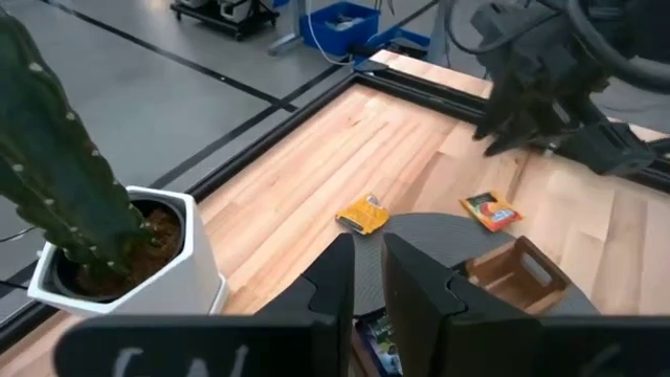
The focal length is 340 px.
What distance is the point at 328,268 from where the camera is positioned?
0.078 m

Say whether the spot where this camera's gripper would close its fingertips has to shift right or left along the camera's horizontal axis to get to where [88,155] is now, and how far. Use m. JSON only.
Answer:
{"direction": "left", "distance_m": 0.176}

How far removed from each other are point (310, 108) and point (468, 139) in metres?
0.312

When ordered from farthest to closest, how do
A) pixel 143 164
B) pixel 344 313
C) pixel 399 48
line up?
pixel 399 48, pixel 143 164, pixel 344 313

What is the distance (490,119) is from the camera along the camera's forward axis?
1.082ft

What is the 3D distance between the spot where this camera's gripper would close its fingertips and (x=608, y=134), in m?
0.227

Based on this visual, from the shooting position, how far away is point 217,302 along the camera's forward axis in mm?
388

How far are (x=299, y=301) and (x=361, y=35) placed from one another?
3018 millimetres

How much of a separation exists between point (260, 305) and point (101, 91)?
2.658m

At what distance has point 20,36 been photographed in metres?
0.172

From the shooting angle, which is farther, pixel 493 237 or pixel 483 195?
pixel 483 195

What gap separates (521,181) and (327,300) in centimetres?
58.8

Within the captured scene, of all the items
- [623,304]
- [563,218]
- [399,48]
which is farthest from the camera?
[399,48]

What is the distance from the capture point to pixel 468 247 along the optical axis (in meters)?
0.466

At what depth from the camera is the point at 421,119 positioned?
0.679m

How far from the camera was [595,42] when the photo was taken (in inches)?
8.91

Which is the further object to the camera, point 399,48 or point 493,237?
point 399,48

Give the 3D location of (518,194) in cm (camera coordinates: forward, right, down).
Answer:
(54.1, 29.0, 0.4)

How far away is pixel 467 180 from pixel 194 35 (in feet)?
10.544

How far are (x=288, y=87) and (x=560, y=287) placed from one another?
2.316 metres

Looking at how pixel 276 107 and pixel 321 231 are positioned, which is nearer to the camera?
pixel 321 231

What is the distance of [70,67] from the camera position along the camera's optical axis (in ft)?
8.532

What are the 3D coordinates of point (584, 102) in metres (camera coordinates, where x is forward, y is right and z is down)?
(0.256, 0.189, -0.068)

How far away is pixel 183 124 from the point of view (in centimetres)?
211.6

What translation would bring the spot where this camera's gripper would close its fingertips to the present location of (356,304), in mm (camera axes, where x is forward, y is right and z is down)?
(301, 13, 117)

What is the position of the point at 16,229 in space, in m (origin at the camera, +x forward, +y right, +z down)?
(1.519, -1.456, 0.173)

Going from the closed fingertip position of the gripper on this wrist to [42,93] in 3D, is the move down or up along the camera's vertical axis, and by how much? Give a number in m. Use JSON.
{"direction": "up", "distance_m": 0.073}
